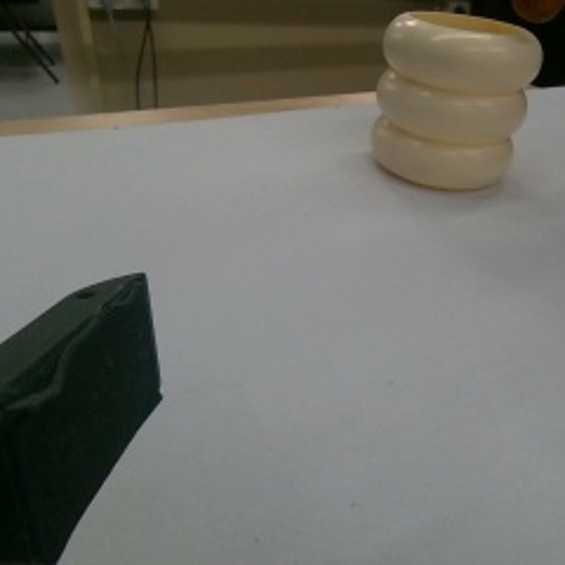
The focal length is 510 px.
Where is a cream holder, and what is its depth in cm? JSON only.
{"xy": [464, 60], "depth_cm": 30.1}
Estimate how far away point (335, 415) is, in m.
0.181
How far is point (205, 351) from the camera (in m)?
0.200
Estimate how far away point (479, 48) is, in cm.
29.9
